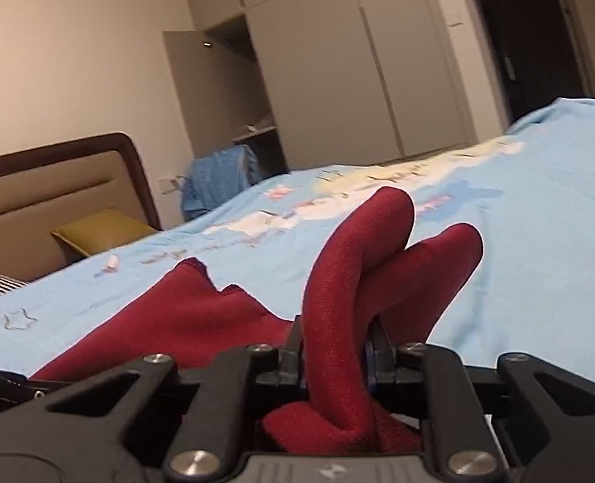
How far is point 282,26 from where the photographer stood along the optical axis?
3101 mm

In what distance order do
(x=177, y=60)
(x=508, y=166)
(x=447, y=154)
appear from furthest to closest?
(x=177, y=60) > (x=447, y=154) > (x=508, y=166)

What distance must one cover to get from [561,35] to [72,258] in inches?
171.17

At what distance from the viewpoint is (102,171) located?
7.561 feet

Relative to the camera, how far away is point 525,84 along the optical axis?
12.752 ft

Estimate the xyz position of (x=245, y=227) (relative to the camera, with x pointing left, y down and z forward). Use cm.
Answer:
(15.2, -3.9, 139.0)

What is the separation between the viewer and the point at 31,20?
2156 millimetres

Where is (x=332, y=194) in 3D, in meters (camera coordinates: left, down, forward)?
(-0.115, -0.155, 1.543)

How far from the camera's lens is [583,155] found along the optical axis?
762 millimetres

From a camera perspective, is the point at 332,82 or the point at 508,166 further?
the point at 332,82

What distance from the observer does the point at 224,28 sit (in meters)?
3.424

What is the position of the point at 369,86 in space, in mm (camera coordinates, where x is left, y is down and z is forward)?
(-468, -1019, 2971)

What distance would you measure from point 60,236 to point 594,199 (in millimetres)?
2007

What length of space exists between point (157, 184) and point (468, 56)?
214.8 cm

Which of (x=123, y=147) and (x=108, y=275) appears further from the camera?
(x=123, y=147)

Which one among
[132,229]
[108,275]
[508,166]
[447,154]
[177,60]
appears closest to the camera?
[508,166]

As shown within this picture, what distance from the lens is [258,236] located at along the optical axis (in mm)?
1195

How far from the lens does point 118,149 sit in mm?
2433

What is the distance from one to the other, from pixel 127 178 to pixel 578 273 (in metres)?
2.401

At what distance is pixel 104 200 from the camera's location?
2.266 metres

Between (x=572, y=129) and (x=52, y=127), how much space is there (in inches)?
96.10

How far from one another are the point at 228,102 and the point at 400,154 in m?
1.490

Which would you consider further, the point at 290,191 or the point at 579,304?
the point at 290,191
